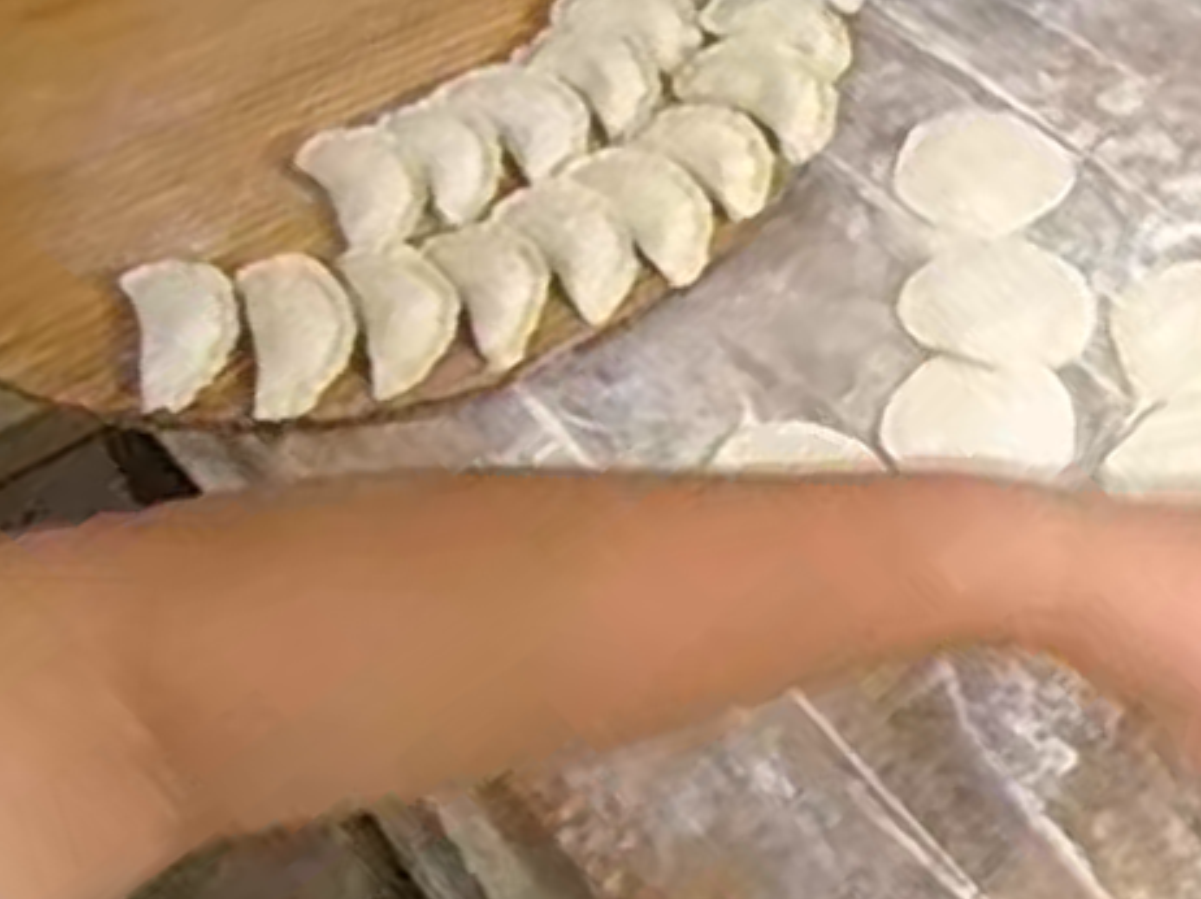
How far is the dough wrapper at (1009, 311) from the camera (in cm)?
70.1
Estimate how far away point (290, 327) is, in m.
0.661
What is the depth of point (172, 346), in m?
0.667
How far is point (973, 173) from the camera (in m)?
0.744
